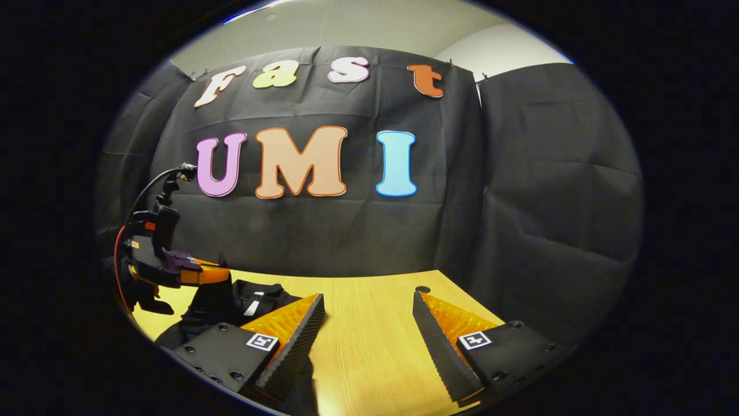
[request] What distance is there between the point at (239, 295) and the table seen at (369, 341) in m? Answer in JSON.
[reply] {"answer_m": 0.413}
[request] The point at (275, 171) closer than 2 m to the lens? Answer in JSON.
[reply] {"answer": true}
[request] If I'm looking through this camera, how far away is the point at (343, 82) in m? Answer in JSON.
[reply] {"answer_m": 0.586}
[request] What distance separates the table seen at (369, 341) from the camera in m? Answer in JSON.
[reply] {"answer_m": 0.368}
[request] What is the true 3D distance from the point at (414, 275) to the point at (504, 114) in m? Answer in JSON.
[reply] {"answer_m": 1.029}
